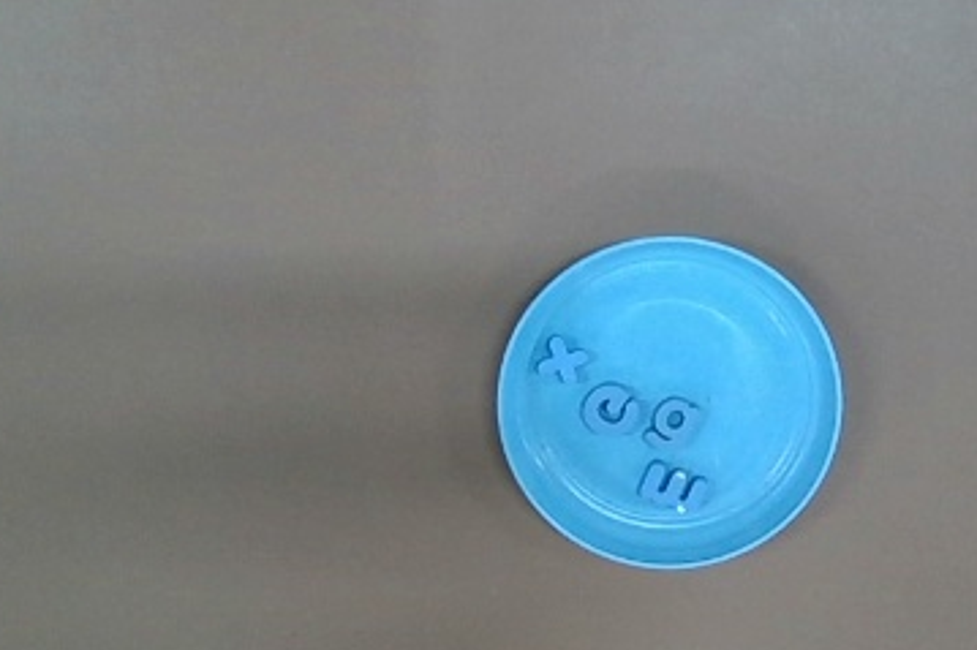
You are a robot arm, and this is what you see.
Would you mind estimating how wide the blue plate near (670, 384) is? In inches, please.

Maybe 7.8 in.

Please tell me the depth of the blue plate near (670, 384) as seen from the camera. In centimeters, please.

About 62.3 cm.

